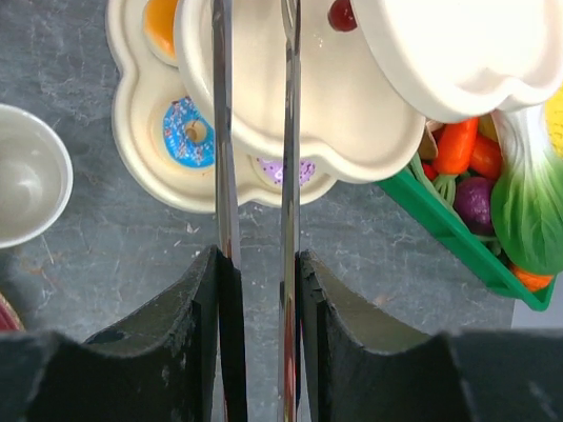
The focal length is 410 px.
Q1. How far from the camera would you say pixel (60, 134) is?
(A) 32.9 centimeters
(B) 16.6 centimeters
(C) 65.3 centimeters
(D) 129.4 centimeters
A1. (A) 32.9 centimeters

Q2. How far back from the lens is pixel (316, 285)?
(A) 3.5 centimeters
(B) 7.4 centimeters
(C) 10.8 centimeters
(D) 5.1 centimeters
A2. (C) 10.8 centimeters

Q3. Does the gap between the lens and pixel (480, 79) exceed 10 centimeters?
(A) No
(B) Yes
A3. (B) Yes

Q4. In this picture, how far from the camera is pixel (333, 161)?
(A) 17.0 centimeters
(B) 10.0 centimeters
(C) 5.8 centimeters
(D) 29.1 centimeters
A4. (D) 29.1 centimeters

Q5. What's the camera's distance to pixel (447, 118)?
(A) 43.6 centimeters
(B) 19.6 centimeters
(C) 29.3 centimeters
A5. (B) 19.6 centimeters

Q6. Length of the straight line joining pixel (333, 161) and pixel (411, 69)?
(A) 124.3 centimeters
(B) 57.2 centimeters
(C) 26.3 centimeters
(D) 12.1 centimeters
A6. (D) 12.1 centimeters

